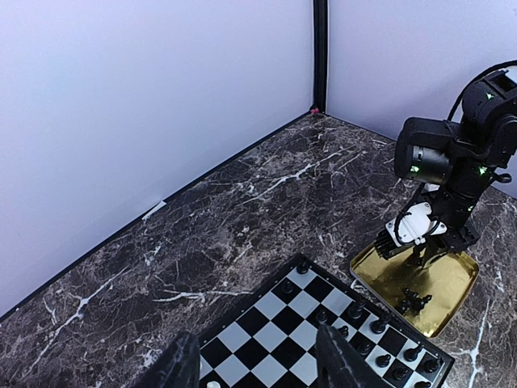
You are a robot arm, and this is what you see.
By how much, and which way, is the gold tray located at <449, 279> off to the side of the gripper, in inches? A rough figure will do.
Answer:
right: 12 in
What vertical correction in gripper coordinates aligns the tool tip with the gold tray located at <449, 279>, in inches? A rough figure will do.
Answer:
down: 7 in
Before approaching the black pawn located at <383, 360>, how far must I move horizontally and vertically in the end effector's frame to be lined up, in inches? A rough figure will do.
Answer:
right: 6 in / down: 8 in
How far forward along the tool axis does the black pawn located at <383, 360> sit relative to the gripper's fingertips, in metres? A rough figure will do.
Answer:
0.10 m
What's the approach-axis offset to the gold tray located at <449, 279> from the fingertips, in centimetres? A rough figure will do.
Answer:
20 cm
